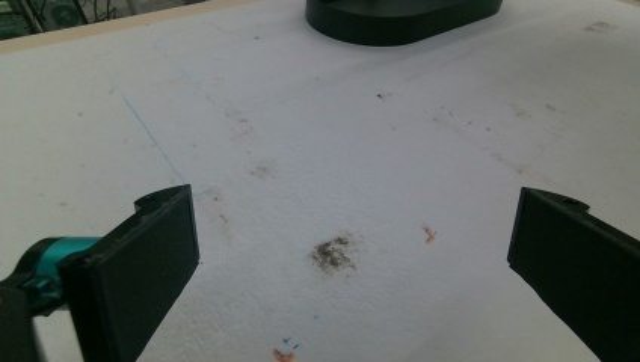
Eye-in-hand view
(1) What's the distance from my viewpoint to point (55, 134) in cm?
Solution: 22.5
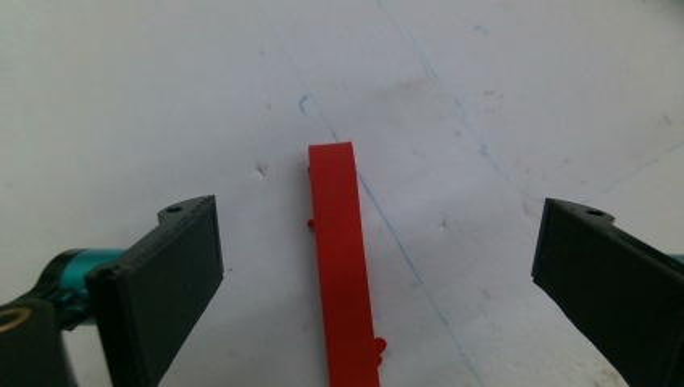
(2) What's the distance from my viewpoint to point (104, 157) in cm?
Solution: 13.3
